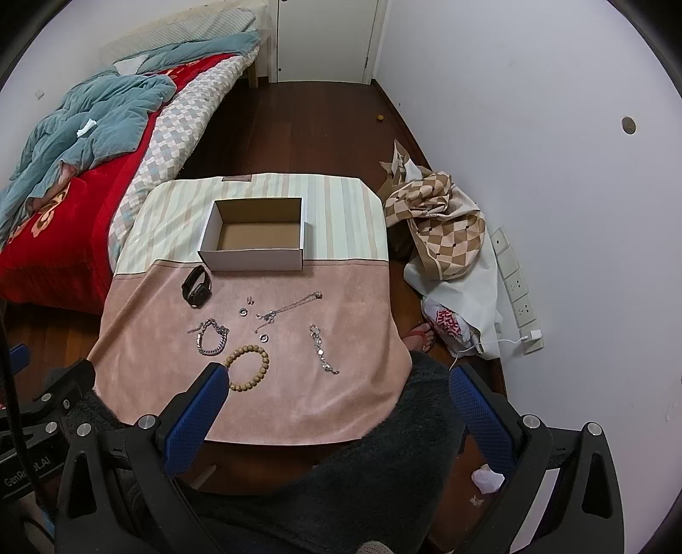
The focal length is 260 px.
In this image, the depth of the spot at (x=262, y=237) is roughly 49.7 cm.
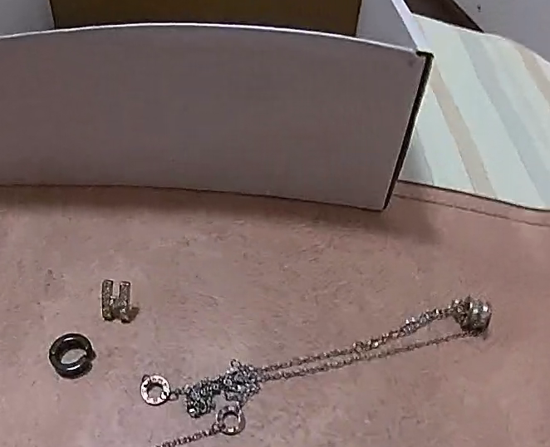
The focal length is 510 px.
In this image, the depth of the spot at (x=237, y=223) is roughly 19.1 cm.
